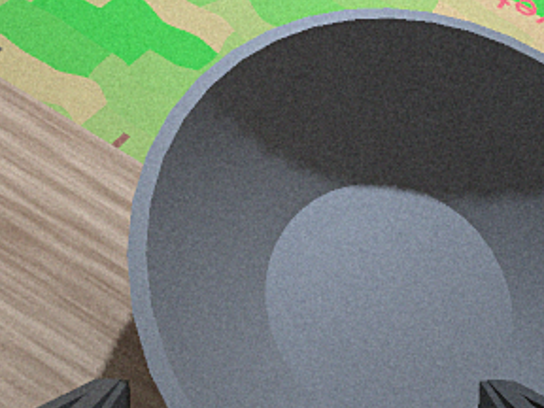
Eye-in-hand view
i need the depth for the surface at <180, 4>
7.1 inches
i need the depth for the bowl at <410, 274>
5.7 inches
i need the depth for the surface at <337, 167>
5.9 inches
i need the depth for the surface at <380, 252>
5.7 inches
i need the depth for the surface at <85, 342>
5.2 inches
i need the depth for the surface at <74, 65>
6.5 inches
